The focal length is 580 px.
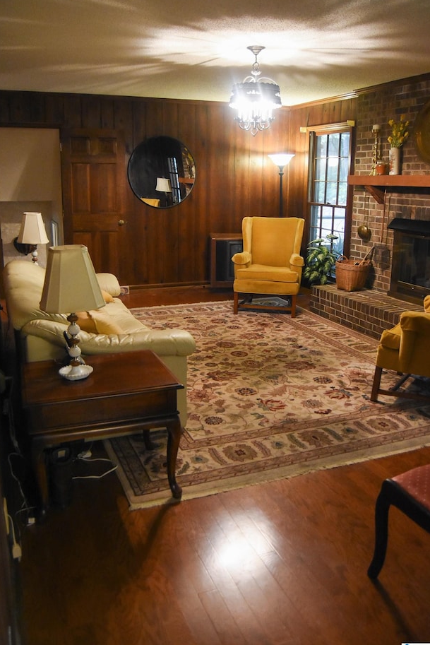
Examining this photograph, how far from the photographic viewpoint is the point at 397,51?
14.6ft

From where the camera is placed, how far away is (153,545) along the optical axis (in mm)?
2494

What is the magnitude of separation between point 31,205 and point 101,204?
84.4 inches

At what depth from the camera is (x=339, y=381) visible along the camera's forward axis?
4.48m

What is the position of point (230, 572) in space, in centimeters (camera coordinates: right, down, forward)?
(6, 101, 235)

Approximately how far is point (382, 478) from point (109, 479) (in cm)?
144

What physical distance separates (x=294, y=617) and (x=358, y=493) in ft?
3.08

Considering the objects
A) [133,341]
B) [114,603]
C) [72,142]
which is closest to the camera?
[114,603]

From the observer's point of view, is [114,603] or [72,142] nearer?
[114,603]

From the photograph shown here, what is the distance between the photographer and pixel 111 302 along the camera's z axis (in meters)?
4.76

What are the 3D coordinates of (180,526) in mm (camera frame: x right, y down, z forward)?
(-157, 925, 2631)

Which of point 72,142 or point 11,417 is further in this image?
point 72,142

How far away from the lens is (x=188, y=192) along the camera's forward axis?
25.1 feet

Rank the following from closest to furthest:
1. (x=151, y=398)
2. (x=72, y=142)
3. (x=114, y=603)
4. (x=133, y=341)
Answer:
(x=114, y=603), (x=151, y=398), (x=133, y=341), (x=72, y=142)

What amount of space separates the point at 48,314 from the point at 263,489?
1.45 m

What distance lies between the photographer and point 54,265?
102 inches

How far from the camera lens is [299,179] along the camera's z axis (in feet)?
26.3

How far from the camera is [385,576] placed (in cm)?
233

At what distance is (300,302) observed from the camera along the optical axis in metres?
7.17

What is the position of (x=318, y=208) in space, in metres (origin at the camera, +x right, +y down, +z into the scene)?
(1.39, -1.52, 7.75)

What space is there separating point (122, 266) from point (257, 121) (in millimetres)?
2954

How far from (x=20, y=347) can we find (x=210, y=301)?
4.09 m

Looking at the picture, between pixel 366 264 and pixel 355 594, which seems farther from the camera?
pixel 366 264
